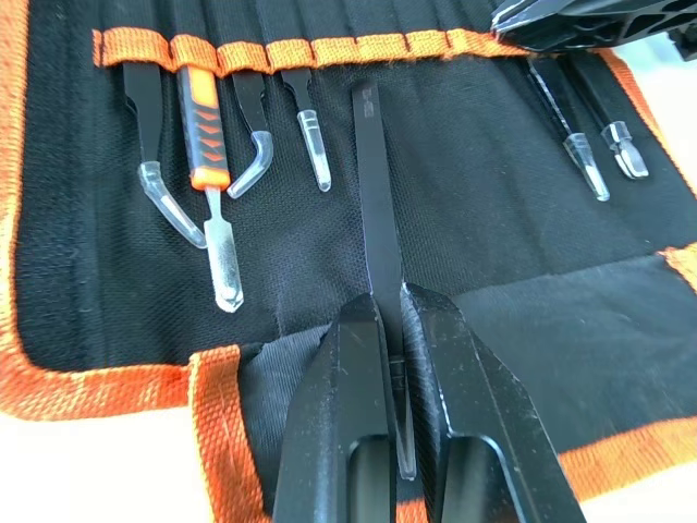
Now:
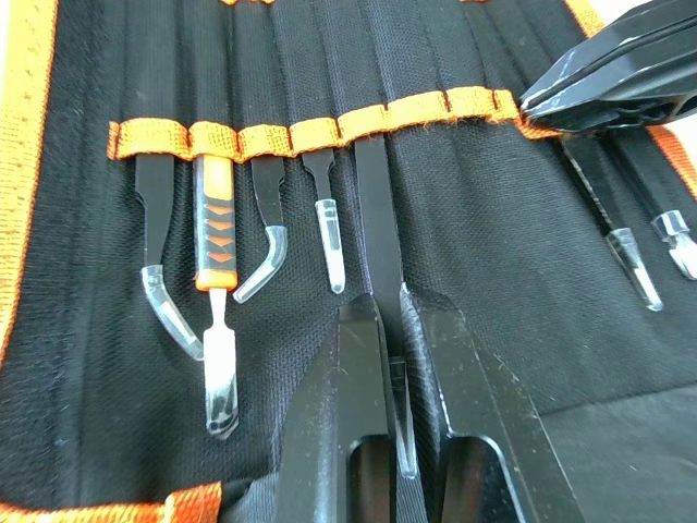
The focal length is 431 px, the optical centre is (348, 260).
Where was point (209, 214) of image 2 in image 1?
[199, 118]
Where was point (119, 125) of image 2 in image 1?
[101, 34]
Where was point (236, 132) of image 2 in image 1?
[215, 48]
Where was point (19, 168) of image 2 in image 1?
[7, 67]
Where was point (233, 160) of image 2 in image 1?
[215, 74]
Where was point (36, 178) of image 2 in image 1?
[25, 78]
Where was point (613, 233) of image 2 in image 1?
[570, 138]
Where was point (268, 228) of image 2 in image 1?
[254, 133]
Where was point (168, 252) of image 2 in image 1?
[162, 150]
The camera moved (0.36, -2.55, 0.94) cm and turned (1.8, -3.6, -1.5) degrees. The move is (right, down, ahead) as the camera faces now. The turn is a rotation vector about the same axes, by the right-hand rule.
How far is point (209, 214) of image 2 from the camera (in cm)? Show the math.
Match in image 1: (199, 118)
Lens distortion: small
Without the rotation = (199, 118) rotated by (-1.8, 3.6, 1.5) degrees = (233, 132)
Parallax in y = 132 - 214 = -82 px
Pixels from centre = 132 - 260 = -128 px
Depth = (focal length * move down - pixels from centre * move ahead) / parallax = (431 * (-2.55) - (-128) * 0.94) / (-82) = (-1099.05 - (-120.32)) / (-82) = -978.73 / (-82) = 11.9 cm
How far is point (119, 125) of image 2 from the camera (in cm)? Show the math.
Match in image 1: (101, 34)
Lens distortion: small
Without the rotation = (101, 34) rotated by (-1.8, 3.6, 1.5) degrees = (145, 52)
Parallax in y = 52 - 125 = -73 px
Pixels from centre = 52 - 260 = -208 px
Depth = (focal length * move down - pixels from centre * move ahead) / parallax = (431 * (-2.55) - (-208) * 0.94) / (-73) = (-1099.05 - (-195.52)) / (-73) = -903.53 / (-73) = 12.4 cm
